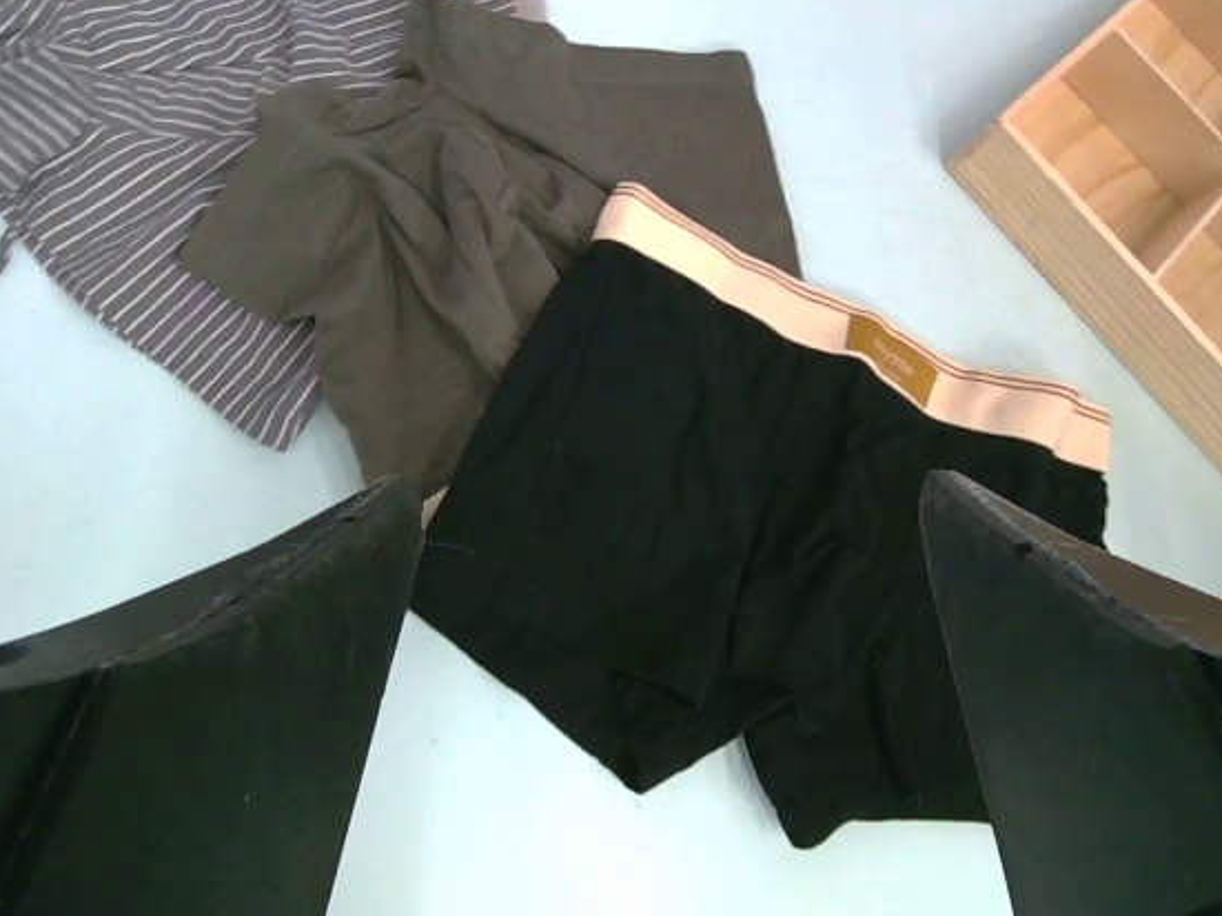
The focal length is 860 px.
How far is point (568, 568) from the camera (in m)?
0.352
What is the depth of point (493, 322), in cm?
35.4
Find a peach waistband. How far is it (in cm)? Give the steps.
Position in the image: (1021, 406)
Edge pixels: (601, 215), (1107, 452)
Size in the image = sqrt((1107 - 601)**2 + (452 - 215)**2) = 559 px
Actual size ~ 28.6 cm
Distance = focal length * actual size / size in the image = 860 * 28.6 / 559 = 44.0 cm
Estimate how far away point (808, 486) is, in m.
0.389
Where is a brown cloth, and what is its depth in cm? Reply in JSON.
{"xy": [411, 216], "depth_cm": 36.7}
